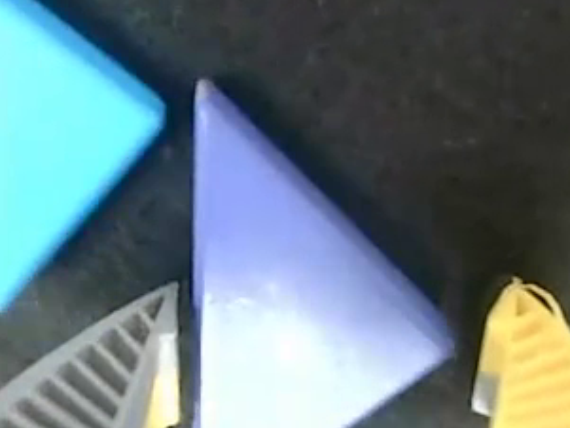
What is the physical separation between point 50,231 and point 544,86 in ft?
0.197

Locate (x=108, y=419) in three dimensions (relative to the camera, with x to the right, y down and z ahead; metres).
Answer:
(-0.020, 0.023, 0.096)

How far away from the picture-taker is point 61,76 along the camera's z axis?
0.094 m

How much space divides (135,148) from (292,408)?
38 mm

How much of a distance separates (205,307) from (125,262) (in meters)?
0.015

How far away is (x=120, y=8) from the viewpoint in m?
0.098

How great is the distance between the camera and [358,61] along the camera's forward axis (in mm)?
99

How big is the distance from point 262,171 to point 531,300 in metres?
0.038

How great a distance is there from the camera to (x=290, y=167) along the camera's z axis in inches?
4.10

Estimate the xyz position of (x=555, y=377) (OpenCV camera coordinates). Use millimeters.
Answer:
(31, 19, 103)

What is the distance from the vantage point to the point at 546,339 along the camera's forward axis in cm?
10.8

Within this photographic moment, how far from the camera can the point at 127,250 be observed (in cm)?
11.3

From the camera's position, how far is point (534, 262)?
11.1 cm

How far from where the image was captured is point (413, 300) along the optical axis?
0.353 feet

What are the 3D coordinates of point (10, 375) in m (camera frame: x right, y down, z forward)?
(-0.039, 0.023, 0.121)

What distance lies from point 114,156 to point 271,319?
2.7 cm

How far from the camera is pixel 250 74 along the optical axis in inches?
3.99

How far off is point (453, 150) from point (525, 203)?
12 millimetres
